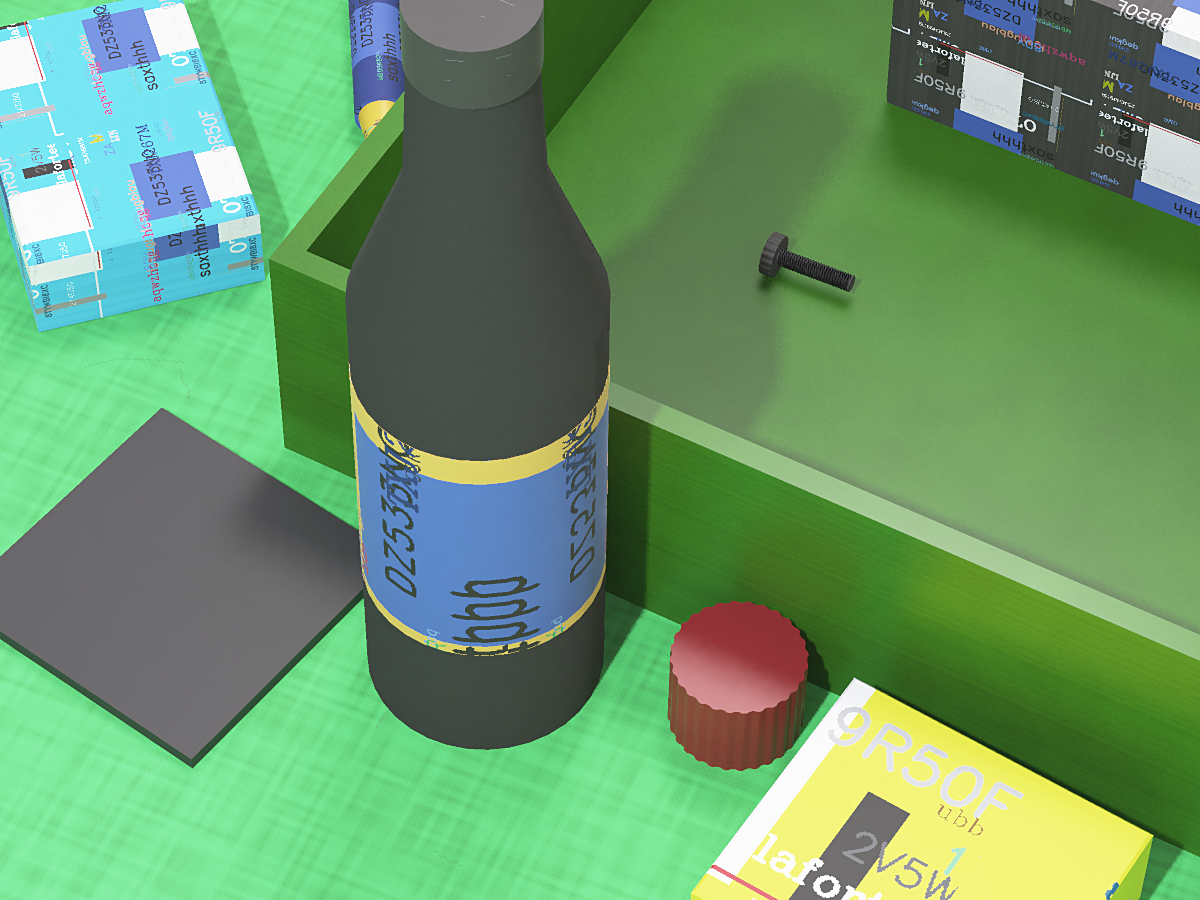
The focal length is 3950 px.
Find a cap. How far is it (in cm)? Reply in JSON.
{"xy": [737, 685], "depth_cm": 96.6}
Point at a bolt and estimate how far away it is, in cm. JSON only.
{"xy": [799, 264], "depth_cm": 107.1}
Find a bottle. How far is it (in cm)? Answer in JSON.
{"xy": [480, 398], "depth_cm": 87.6}
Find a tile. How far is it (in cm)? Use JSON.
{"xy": [177, 585], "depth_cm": 100.9}
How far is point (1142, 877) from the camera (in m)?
0.948
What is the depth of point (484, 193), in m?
0.846
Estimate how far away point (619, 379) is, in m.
1.055
